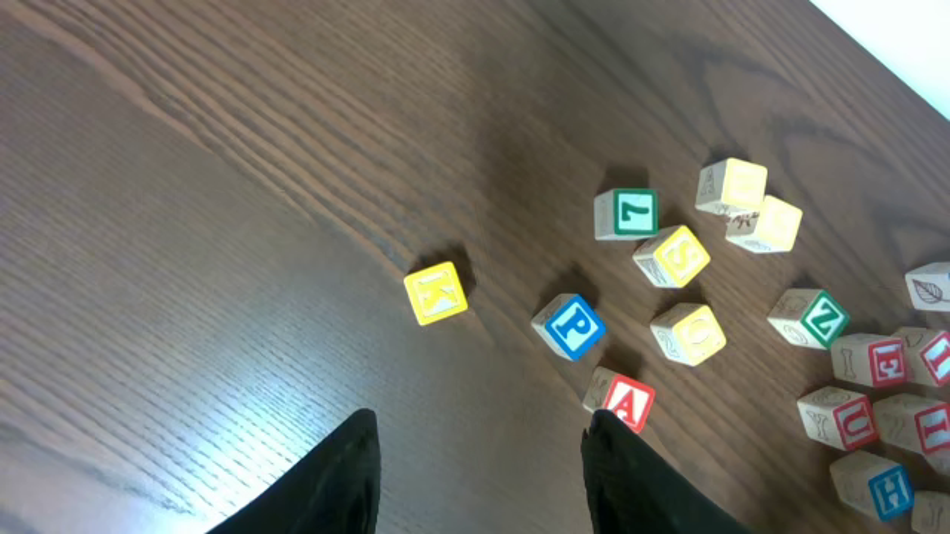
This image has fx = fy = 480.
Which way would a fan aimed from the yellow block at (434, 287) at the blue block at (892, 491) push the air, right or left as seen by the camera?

right

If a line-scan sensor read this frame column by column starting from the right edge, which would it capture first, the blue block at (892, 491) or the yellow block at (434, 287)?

the blue block

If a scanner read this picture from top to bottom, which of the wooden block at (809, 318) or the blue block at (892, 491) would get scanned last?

the blue block

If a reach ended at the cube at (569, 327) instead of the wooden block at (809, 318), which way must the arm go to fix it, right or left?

right

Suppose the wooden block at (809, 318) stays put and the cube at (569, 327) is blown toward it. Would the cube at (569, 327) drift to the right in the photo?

yes

